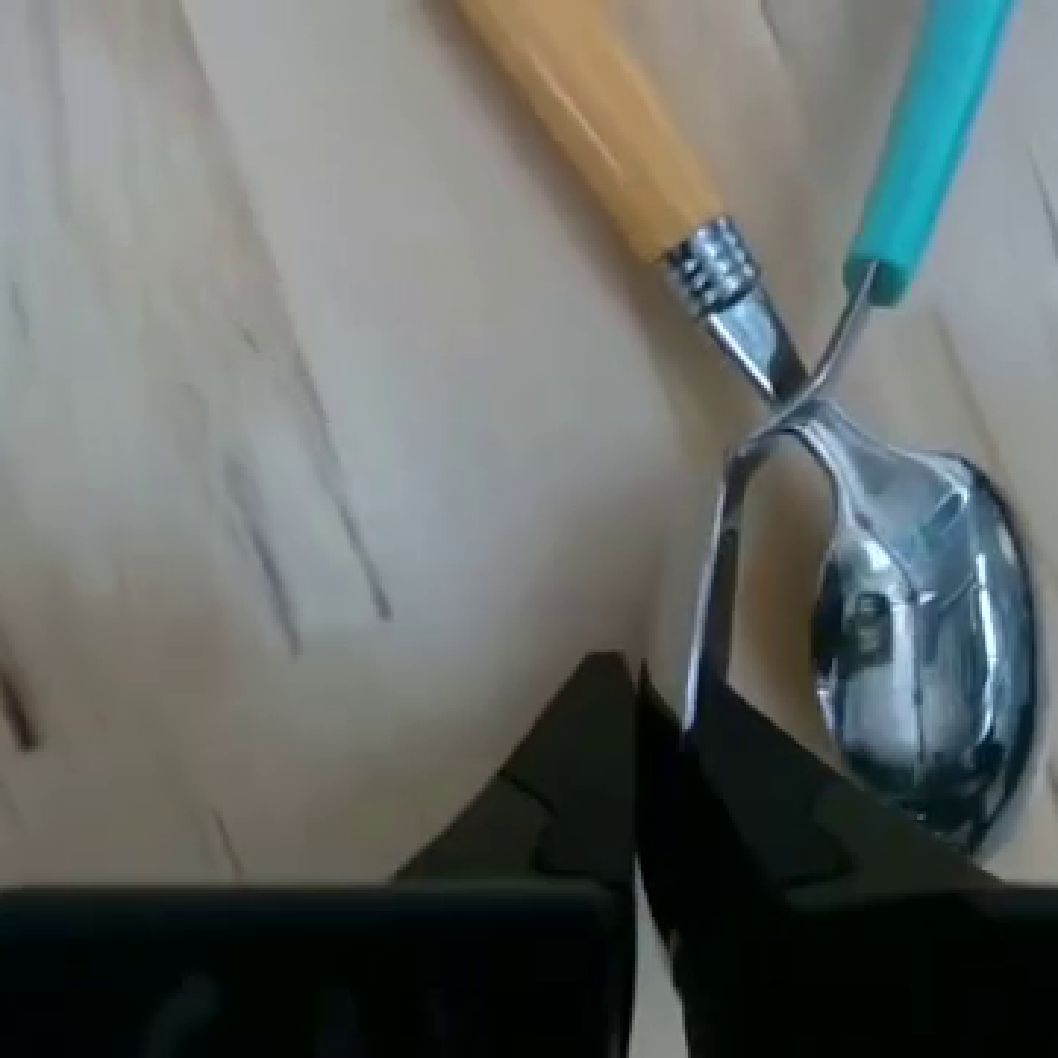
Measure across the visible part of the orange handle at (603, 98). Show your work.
Real span ≈ 1.4 cm
Edge pixels: (554, 134), (642, 70)
Apparent span = √((642 - 554)² + (134 - 70)²) = 109 px
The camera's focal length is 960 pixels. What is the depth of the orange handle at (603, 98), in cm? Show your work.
Depth = focal length · real span / apparent span = 960 · 1.4 / 109 = 12.3 cm
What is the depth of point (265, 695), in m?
0.10
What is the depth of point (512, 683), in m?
0.11
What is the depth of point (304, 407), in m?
0.11
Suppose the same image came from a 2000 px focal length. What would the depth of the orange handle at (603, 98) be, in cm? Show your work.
Depth = focal length · real span / apparent span = 2000 · 1.4 / 109 = 25.7 cm
